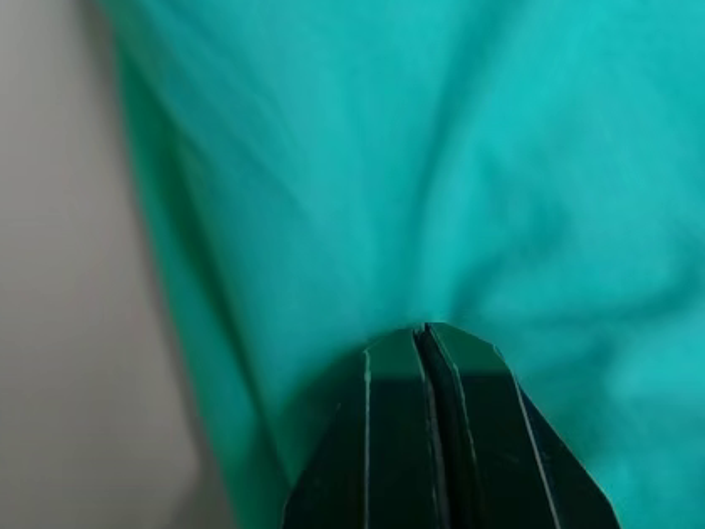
Is the cloth located at x=519, y=131 less than 210 millimetres out from the lens? yep
In this picture, how far from the camera is the spot at x=242, y=274? About 93 millimetres from the camera.
What's the distance to the spot at x=230, y=106 from the camera position? Depth: 94 millimetres.
What distance separates the spot at x=224, y=267 from the camera? 94 millimetres, roughly.
distance the spot at x=373, y=178 and the cloth located at x=519, y=131 28 millimetres
Please compute the straight-line distance between the spot at x=224, y=267 and the spot at x=551, y=368. 50 millimetres
